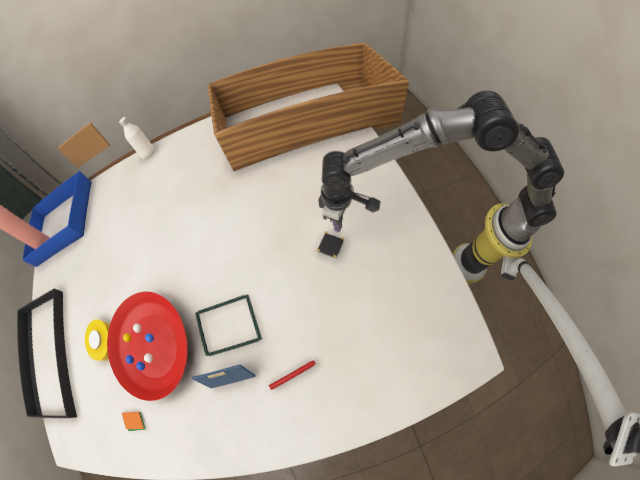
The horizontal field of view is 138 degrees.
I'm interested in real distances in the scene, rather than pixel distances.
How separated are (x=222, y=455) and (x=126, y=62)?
2.223 m

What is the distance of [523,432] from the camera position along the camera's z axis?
1011mm

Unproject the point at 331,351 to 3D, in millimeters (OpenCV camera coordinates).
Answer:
(30, 293, 659)

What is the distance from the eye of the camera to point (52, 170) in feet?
4.901

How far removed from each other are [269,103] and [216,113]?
1.059 ft

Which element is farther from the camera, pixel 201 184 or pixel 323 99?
pixel 201 184

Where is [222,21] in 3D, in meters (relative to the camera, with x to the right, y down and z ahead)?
(-0.657, -1.471, 1.284)

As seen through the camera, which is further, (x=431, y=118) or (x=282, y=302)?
(x=282, y=302)

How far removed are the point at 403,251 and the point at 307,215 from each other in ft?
1.024

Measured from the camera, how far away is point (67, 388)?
58.6 cm

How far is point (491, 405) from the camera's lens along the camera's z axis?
3.718ft

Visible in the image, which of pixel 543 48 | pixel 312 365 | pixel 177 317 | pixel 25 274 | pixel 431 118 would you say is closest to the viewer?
pixel 431 118

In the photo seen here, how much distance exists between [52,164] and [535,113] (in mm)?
3658

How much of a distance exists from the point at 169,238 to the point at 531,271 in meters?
1.088

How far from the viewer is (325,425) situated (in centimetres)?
57.7

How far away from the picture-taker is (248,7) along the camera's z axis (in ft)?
4.128

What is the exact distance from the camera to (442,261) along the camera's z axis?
73.4 centimetres

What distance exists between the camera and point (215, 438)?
56.6cm

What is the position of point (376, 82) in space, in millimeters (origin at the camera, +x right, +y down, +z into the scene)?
(247, -687, 1006)

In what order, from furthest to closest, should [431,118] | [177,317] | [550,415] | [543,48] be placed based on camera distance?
[550,415] > [543,48] > [177,317] > [431,118]

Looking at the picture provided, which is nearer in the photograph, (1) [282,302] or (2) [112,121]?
(1) [282,302]

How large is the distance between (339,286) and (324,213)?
0.800 ft

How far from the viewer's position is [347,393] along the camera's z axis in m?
0.610
